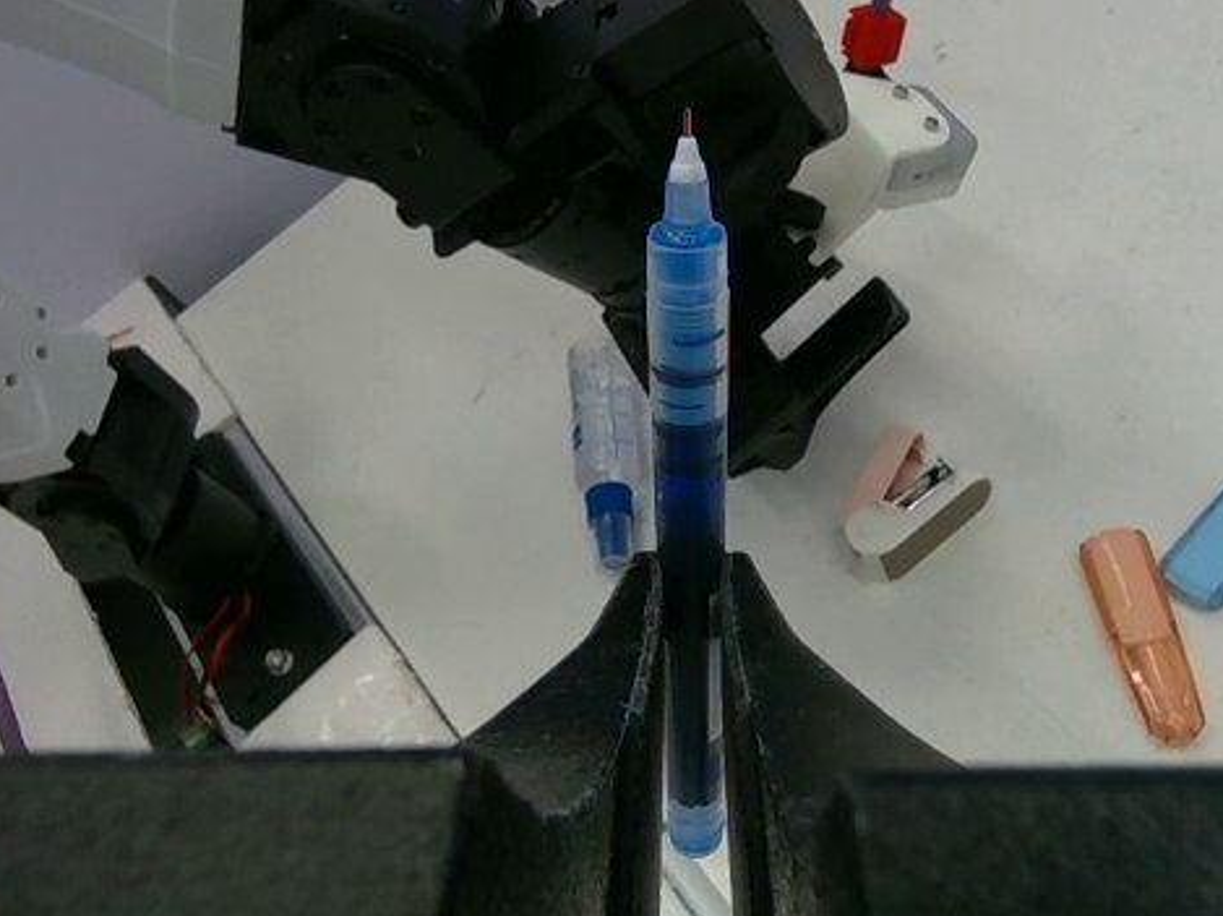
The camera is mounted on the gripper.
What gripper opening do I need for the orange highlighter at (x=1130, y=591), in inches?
0.9 in
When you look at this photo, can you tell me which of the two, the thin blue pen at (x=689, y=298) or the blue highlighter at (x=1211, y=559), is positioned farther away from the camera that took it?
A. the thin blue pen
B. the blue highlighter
B
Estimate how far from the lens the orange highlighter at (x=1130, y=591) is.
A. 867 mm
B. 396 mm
B
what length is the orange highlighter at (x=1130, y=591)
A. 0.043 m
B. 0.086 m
B
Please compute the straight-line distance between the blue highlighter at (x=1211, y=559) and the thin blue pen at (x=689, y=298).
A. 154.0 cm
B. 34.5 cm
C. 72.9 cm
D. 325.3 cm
B
